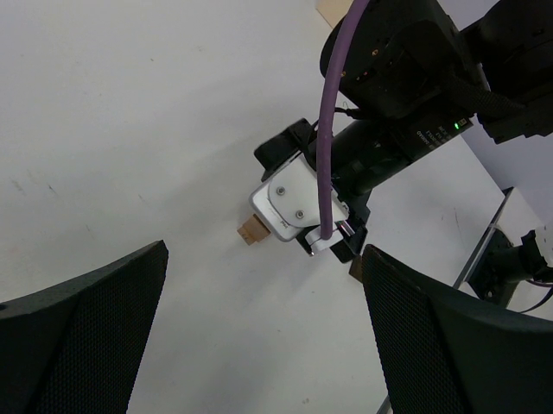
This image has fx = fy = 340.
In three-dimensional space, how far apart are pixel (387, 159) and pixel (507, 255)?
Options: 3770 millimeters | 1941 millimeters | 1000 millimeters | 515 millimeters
515 millimeters
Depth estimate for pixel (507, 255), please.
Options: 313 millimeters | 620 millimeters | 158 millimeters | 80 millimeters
620 millimeters
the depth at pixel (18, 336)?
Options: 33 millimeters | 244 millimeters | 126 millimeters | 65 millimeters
65 millimeters
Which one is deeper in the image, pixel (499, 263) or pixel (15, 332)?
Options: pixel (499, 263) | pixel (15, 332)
pixel (499, 263)
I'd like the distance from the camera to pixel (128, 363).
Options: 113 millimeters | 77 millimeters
113 millimeters
